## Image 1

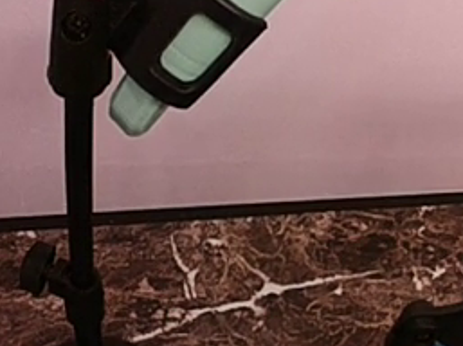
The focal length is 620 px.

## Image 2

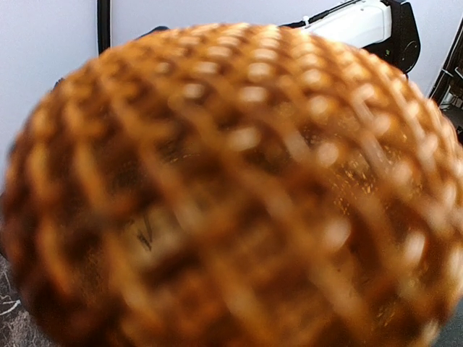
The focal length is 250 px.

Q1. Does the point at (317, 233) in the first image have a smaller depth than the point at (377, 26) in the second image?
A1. no

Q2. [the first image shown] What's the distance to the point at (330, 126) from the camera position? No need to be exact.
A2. 57 cm

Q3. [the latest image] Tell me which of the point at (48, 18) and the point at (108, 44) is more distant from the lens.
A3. the point at (108, 44)

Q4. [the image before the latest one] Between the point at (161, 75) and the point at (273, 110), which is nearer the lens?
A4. the point at (161, 75)

